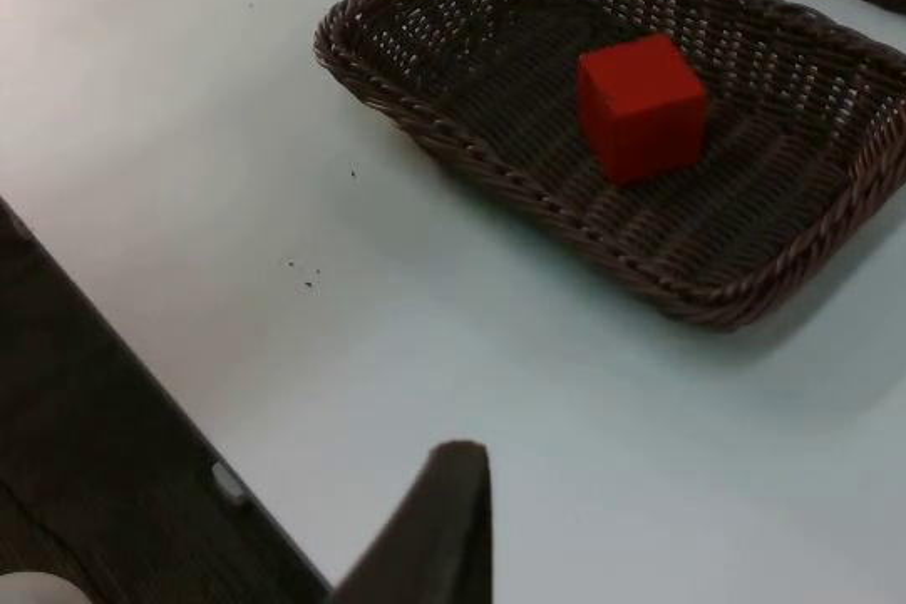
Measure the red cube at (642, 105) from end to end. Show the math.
True size ≈ 6.8 cm
Edge pixels: (625, 44), (661, 173)
Size in pixels = sqrt((661 - 625)^2 + (173 - 44)^2) = 134 px
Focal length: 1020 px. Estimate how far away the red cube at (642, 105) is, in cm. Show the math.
Distance from the camera = focal length * true size / size in pixels = 1020 * 6.8 / 134 = 51.8 cm
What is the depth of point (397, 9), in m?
0.573
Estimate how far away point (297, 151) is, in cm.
57.4
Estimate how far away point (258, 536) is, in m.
1.188
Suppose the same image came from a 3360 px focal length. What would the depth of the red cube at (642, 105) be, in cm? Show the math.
Distance from the camera = focal length * true size / size in pixels = 3360 * 6.8 / 134 = 170.5 cm
